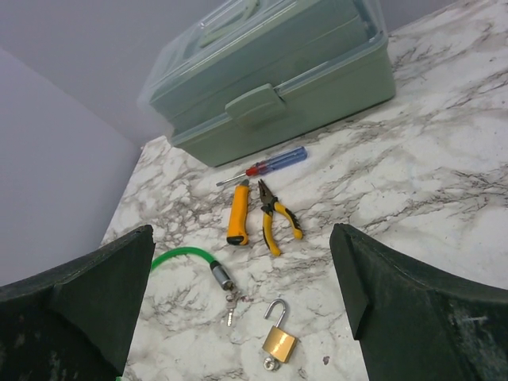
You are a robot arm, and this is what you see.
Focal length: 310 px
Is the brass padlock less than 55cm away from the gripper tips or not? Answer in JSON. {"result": true}
